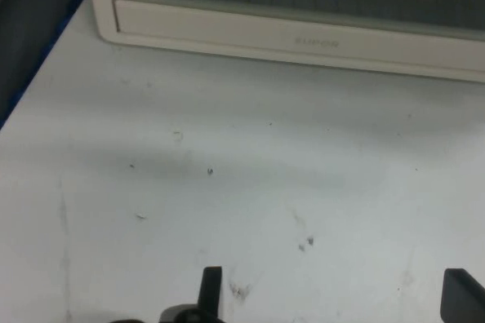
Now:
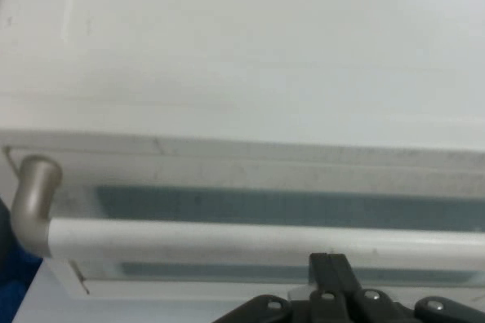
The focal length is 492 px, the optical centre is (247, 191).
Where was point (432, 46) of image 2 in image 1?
out of view
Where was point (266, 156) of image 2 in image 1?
out of view
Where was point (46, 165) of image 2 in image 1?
out of view
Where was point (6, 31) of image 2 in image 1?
out of view
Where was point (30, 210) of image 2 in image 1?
out of view
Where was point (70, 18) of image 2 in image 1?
out of view
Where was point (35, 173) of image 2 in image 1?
out of view
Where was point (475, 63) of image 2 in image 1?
out of view
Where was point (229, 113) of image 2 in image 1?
out of view
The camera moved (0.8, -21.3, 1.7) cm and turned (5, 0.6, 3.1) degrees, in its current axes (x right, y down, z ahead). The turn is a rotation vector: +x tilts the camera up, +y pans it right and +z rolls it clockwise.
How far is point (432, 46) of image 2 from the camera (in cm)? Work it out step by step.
Same point in image 1: out of view, so can't triangulate
Estimated depth ~ 29.9 cm
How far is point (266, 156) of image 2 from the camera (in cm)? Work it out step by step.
Same point in image 1: out of view, so can't triangulate
Estimated depth ~ 26.7 cm
